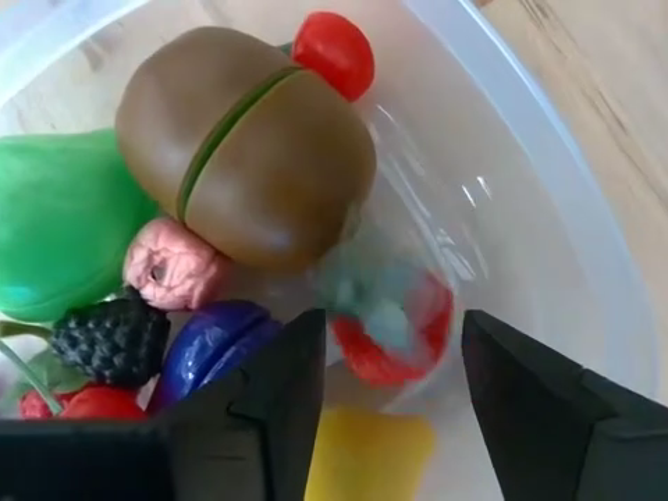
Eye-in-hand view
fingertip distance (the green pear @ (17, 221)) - 9.3 centimeters
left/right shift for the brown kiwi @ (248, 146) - Left 3.5 centimeters
